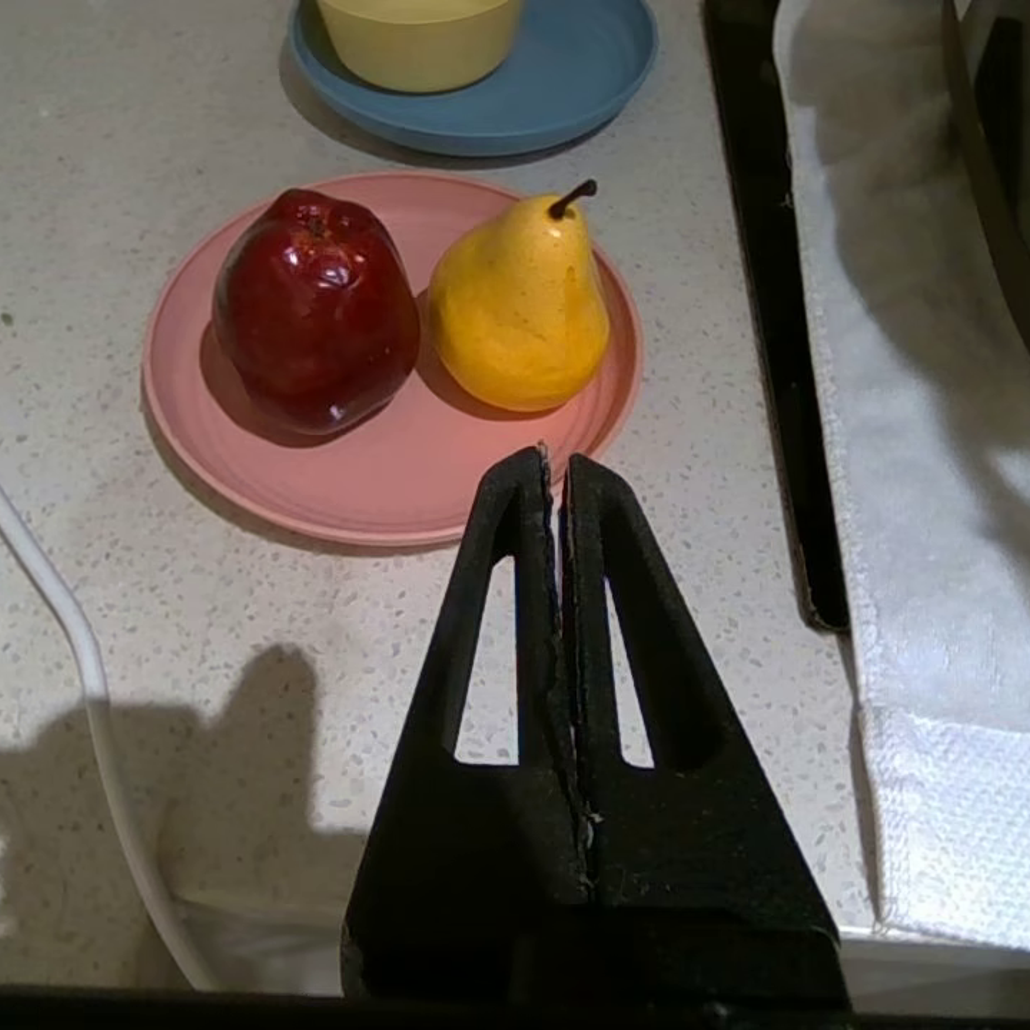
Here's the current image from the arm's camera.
Teleop here, how wide is the red apple so I can set the jaws? Maybe 6.4 centimetres.
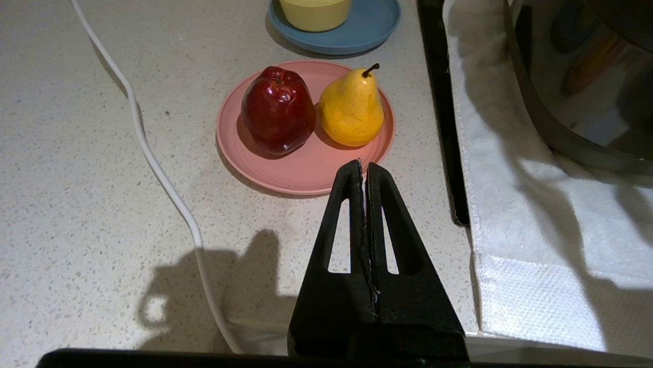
Teleop here, how wide is the yellow pear so I can set the jaws? Maybe 6.2 centimetres.
